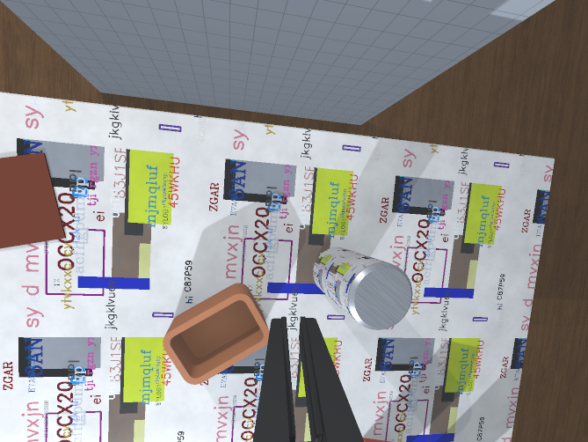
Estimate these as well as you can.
Prompt: Is the can at [364, 287] on the gripper's line, within 5 cm?
Response: No.

Prompt: How far is the tile at [7, 202] from where the fingertips are, in cm? Tell me briefly.
Response: The gap from the gripper tips to the tile at [7, 202] is around 37.3 cm.

Prompt: gripper pushed 5 cm where it points... still short of the can at [364, 287]?
Response: Yes.

Prompt: Need the left-right offset of the tray at [216, 334] wrt the fingertips. (in cm) Tell me briefly.
Response: To be in line with the tray at [216, 334], the fingertips should slide 7.7 cm left.

Prompt: Determine the left-right offset of pixel [233, 290] from the fingertips. (in cm) Tell me briefly.
Response: The left-right offset of pixel [233, 290] with respect to the end effector is 5.1 cm left.

